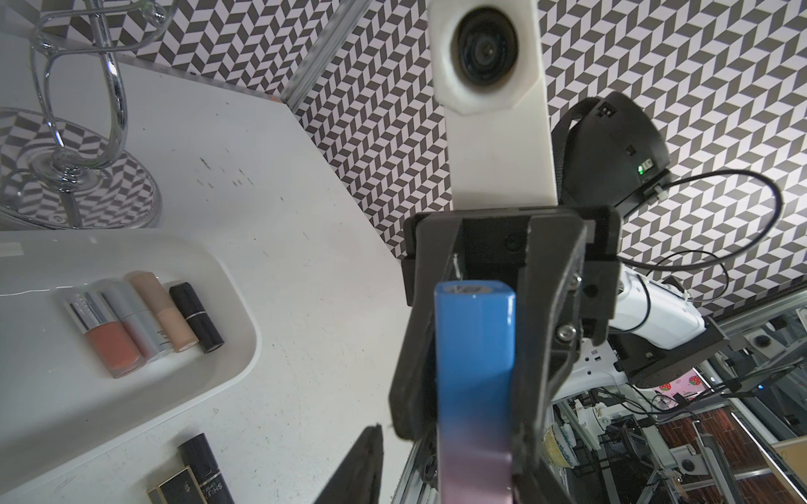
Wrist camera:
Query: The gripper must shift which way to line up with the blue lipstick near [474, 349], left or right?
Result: right
